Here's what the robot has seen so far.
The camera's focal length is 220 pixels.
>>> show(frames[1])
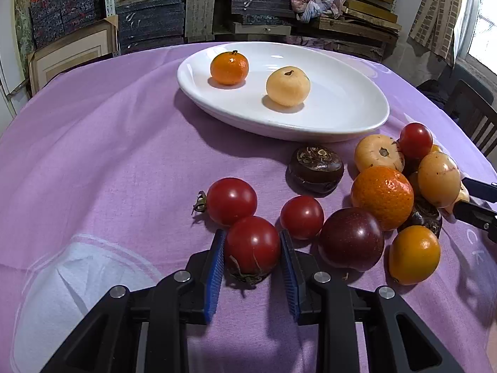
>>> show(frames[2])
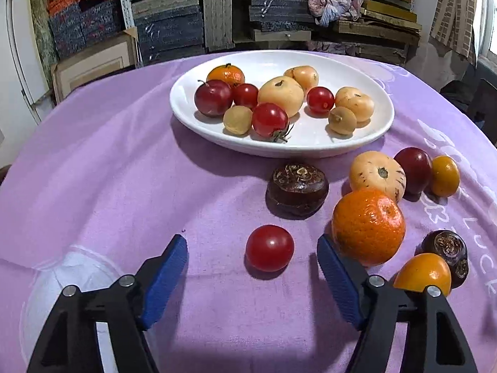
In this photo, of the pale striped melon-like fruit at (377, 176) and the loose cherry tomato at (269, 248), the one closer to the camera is the loose cherry tomato.
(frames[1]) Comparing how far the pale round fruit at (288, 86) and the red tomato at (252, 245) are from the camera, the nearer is the red tomato.
